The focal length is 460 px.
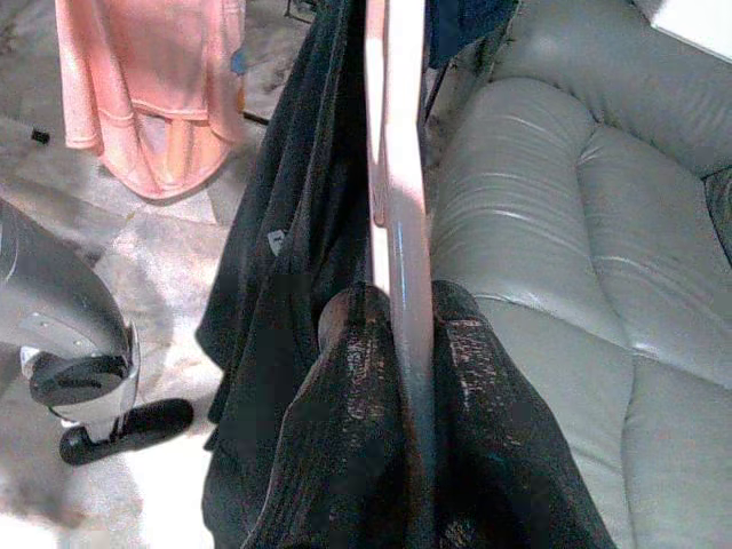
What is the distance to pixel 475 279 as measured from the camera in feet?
1.965

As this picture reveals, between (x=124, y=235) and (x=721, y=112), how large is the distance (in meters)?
1.234

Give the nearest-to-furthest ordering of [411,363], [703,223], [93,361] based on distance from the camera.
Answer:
1. [411,363]
2. [93,361]
3. [703,223]

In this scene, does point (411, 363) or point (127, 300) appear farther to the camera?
point (127, 300)

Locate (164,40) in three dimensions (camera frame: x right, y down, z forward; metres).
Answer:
(-0.338, -0.386, 0.752)

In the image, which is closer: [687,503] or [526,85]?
[687,503]

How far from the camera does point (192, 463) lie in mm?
737

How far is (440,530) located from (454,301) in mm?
34

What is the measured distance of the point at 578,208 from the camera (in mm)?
760

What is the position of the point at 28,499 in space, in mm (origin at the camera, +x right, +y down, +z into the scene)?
(-494, 330, 664)

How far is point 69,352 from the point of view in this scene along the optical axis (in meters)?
0.402

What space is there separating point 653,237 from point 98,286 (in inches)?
32.08

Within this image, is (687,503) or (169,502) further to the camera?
(169,502)

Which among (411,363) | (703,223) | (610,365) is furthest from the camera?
(703,223)

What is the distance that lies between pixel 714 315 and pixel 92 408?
0.852 m

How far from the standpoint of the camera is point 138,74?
2.591 ft

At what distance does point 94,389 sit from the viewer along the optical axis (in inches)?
17.70

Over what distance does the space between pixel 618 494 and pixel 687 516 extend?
79 mm

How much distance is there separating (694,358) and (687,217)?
327 mm

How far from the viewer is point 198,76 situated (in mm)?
826

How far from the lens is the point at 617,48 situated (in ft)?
2.872

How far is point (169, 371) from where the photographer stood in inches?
32.15

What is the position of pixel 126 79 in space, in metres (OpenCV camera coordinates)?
(-0.420, -0.337, 0.790)
